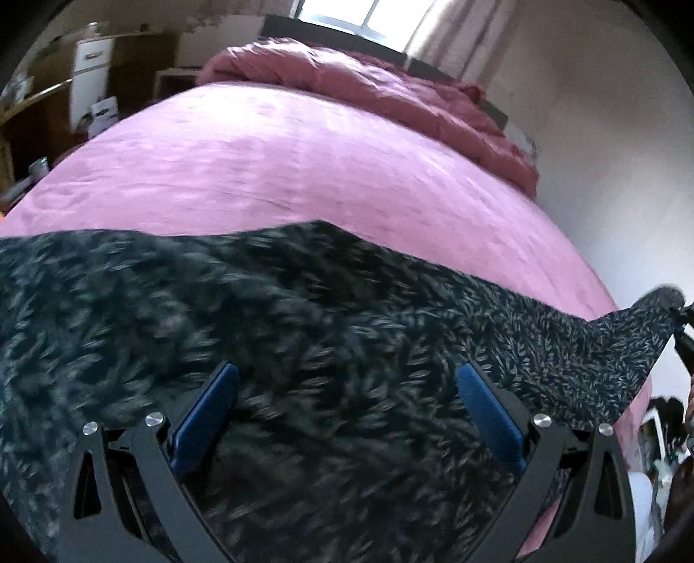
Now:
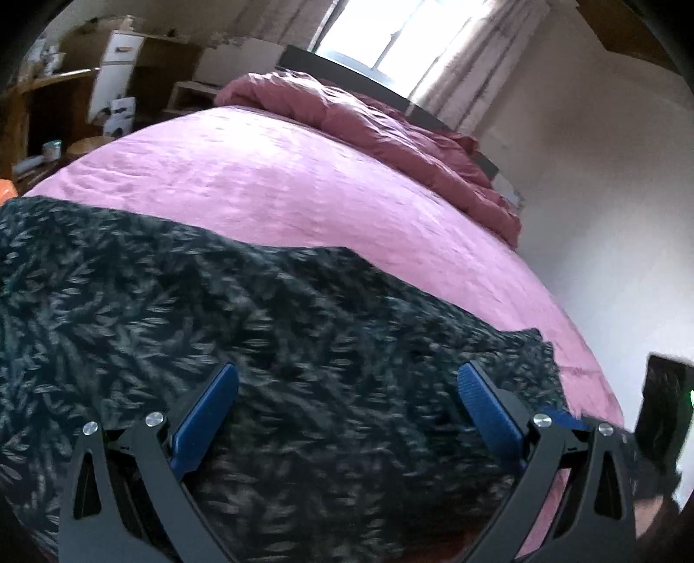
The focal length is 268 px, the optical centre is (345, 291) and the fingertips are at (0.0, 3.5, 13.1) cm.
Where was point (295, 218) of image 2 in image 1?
[266, 191]
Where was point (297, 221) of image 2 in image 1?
[268, 194]
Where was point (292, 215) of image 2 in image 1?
[262, 187]
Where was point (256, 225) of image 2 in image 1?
[215, 208]
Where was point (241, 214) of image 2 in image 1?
[199, 198]
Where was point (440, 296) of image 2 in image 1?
[455, 265]
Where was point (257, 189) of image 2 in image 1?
[223, 164]
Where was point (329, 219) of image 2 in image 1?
[311, 185]
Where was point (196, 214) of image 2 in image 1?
[146, 211]
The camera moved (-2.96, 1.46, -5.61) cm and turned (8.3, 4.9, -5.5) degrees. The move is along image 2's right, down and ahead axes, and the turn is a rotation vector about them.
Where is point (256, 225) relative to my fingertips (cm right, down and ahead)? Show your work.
Match in image 1: (215, 208)
Lens distortion: too large to triangulate
Estimated depth ≈ 24.6 cm
Right of the camera ≈ -8.8 cm
Down from the camera ≈ -6.5 cm
Offset = (right, down, depth) - fingertips = (-8.8, -6.5, 24.6) - (0.0, 3.5, 13.1) = (-8.8, -10.0, 11.5) cm
Would closing now pinch that exact spot? no
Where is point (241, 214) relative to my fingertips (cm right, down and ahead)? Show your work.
Match in image 1: (199, 198)
Lens distortion: too large to triangulate
Estimated depth ≈ 24.8 cm
Right of the camera ≈ -10.5 cm
Down from the camera ≈ -7.8 cm
Offset = (right, down, depth) - fingertips = (-10.5, -7.8, 24.8) - (0.0, 3.5, 13.1) = (-10.5, -11.3, 11.7) cm
Would closing now pinch that exact spot? no
